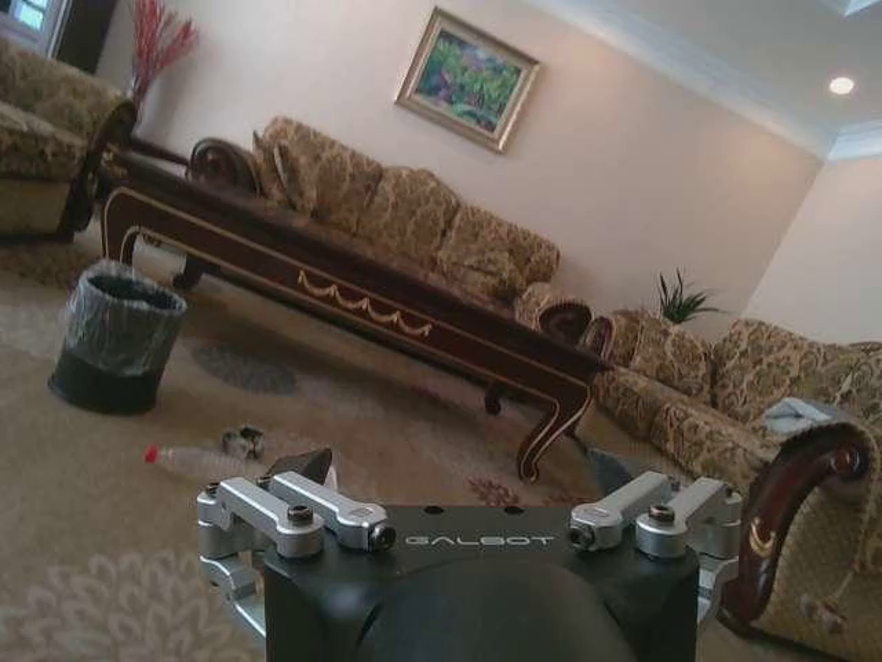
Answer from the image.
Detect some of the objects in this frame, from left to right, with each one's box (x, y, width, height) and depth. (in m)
brown floral sofa: [0, 37, 135, 200], 2.029 m
black trash can: [48, 261, 139, 153], 1.137 m
dark wooden coffee table: [101, 154, 507, 326], 1.656 m
red decorative branches: [130, 0, 68, 108], 3.241 m
clear plastic bottle: [145, 445, 122, 38], 1.125 m
brown floral sofa: [190, 117, 401, 228], 3.381 m
gold framed painting: [397, 8, 143, 145], 3.522 m
brown floral sofa: [587, 310, 295, 351], 1.406 m
green potted plant: [657, 269, 65, 55], 3.705 m
folded cloth: [763, 397, 75, 37], 1.918 m

